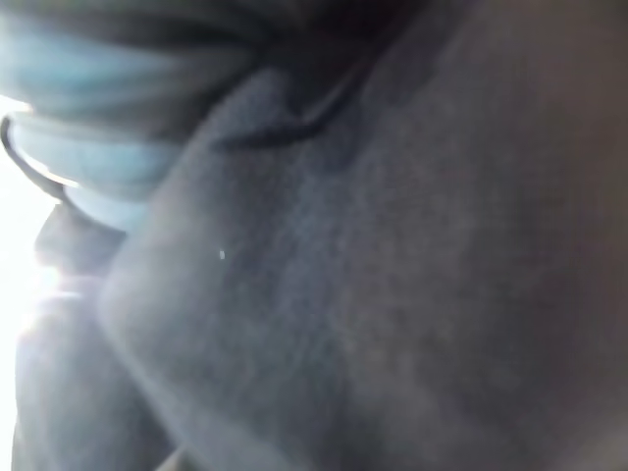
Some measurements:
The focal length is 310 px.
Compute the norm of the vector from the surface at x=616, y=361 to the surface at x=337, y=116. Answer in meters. ~0.072 meters
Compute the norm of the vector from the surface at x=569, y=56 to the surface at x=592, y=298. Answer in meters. ~0.048 meters
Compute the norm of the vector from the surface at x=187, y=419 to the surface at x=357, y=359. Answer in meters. ~0.037 meters
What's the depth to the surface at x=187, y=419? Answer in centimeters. ~5.4 centimeters
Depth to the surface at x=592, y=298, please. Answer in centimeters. ~5.2 centimeters
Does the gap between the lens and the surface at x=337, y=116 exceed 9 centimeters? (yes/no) No
